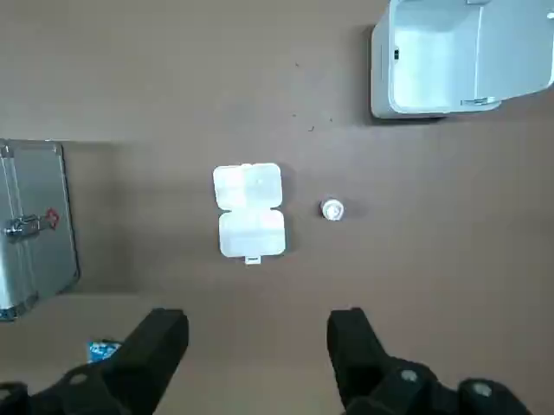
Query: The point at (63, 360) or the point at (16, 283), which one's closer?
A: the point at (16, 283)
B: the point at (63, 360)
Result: A
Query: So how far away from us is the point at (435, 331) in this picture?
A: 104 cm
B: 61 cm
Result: B
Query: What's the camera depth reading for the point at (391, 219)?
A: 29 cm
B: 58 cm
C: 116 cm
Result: B
